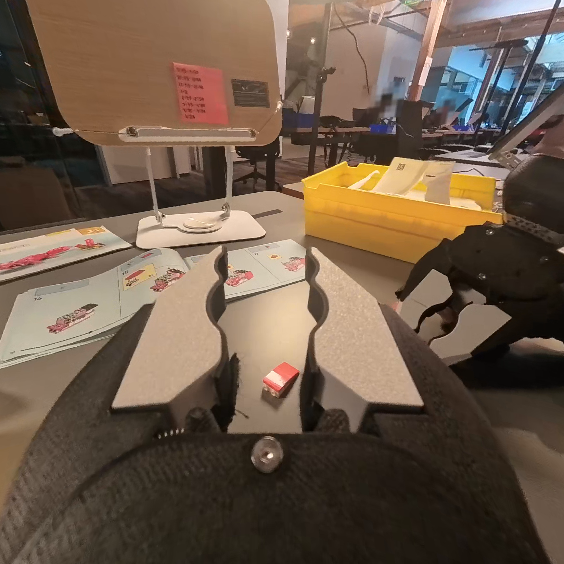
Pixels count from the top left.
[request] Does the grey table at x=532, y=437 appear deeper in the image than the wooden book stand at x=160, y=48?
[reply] Nope
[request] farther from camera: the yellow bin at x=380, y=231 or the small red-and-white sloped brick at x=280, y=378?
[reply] yellow bin
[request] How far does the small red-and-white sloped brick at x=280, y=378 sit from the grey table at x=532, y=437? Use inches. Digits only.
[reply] 7.4
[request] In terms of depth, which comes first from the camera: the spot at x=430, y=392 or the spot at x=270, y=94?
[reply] spot at x=430, y=392
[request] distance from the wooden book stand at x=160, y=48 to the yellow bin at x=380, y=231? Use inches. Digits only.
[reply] 16.5
